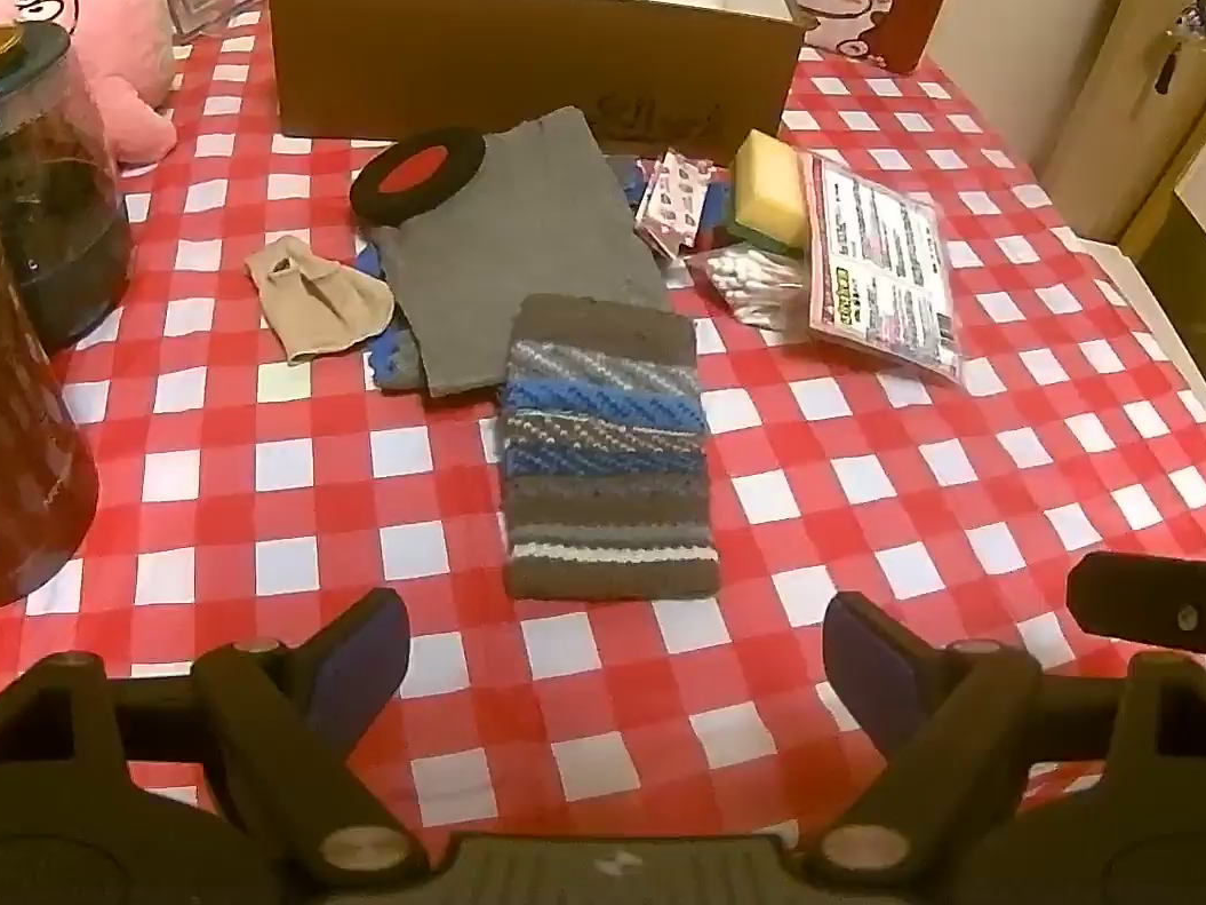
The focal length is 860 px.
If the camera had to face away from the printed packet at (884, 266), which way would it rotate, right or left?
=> Left
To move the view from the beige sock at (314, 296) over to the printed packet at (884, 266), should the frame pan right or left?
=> Right
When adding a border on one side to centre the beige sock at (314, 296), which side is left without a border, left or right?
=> Right
